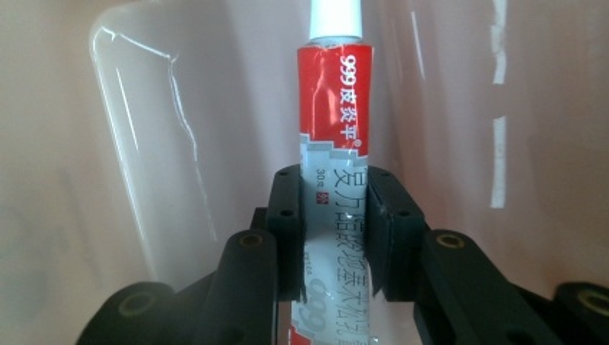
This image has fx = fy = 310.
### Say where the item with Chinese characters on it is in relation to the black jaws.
It is between the two black jaws.

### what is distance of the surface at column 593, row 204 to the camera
about 0.151 meters

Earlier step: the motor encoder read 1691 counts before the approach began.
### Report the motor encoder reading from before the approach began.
The motor encoder read 1691 counts.

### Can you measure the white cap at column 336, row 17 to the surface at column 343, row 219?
about 0.056 meters

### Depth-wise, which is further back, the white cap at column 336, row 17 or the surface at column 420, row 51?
the surface at column 420, row 51

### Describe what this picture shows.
A black gripper holds a red and white tube with Chinese writing and a pale cap above a smooth, pale, shiny surface.

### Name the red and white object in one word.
Tube

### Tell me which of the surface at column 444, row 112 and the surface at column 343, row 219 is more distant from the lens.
the surface at column 444, row 112

